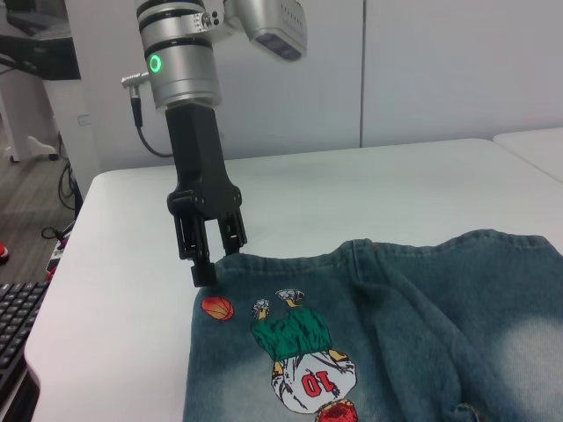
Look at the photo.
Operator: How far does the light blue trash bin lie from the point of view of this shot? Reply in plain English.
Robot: The camera can't see the light blue trash bin from here.
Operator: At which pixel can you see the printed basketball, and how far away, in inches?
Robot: 218,309, 16.7 inches
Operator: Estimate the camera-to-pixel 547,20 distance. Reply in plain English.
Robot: Pixel 547,20 sits about 29.4 inches away.
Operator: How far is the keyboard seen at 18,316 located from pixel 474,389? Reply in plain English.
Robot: I'd say 23.5 inches.
